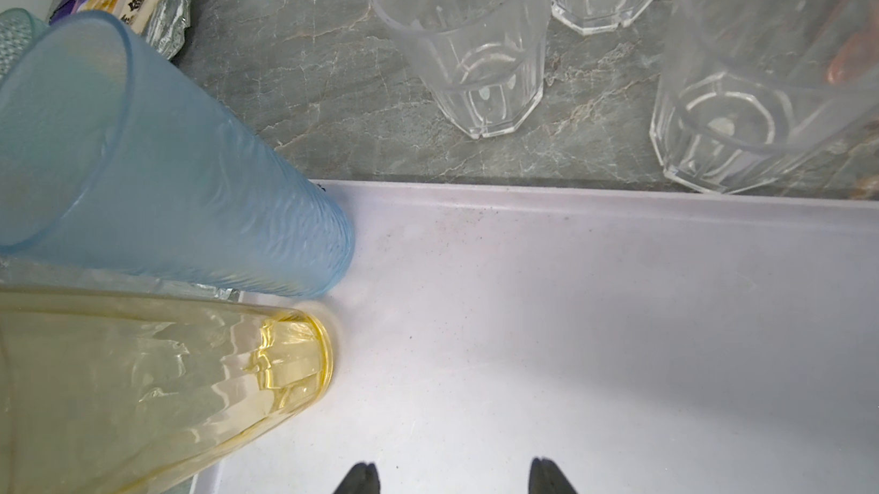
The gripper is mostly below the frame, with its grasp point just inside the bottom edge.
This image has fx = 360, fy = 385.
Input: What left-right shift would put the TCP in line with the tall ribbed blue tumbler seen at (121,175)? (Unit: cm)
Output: It comes to 10.2 centimetres to the left.
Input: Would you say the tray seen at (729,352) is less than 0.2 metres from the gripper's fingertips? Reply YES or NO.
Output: YES
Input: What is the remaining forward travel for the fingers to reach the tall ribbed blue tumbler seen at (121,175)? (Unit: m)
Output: That'd be 0.047 metres.
